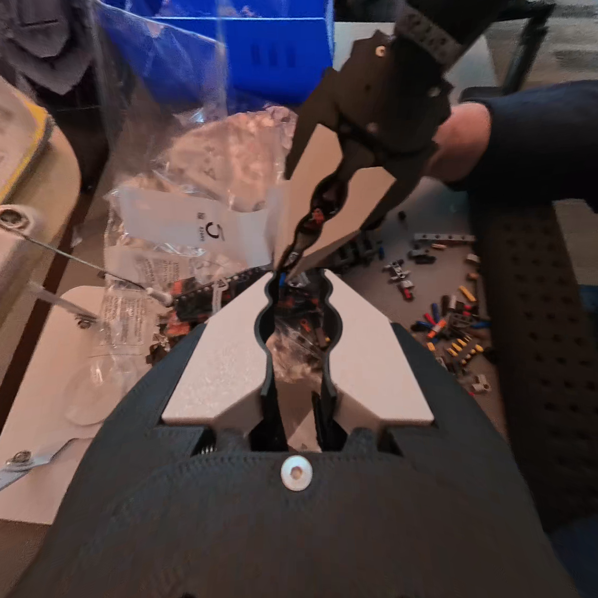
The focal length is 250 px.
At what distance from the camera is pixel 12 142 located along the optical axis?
0.415 ft

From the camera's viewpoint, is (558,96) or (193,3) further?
(193,3)

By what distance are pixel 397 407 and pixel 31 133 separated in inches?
8.26

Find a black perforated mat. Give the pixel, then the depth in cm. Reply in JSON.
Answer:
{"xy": [533, 291], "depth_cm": 26.6}

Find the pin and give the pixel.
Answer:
(282,279)

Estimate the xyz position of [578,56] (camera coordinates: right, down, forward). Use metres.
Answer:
(1.647, -1.427, 1.477)

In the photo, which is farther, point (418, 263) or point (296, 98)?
point (296, 98)

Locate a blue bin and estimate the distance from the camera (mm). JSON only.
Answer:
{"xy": [274, 48], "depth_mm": 322}

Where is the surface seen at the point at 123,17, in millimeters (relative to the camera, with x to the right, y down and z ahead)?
(-207, -331, 295)

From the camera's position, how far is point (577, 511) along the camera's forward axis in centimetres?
20.5

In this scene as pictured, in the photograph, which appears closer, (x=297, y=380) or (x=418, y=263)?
(x=297, y=380)

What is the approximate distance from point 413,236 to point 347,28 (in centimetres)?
43.0

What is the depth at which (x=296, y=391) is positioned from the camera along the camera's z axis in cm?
25.7

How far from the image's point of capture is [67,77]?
0.303 metres

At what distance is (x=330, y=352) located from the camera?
0.269 ft

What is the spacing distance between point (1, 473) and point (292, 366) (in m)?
0.259

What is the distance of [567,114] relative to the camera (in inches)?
9.58

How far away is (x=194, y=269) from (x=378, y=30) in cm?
23.7

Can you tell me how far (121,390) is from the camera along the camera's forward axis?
0.832 ft

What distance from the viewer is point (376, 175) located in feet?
0.553
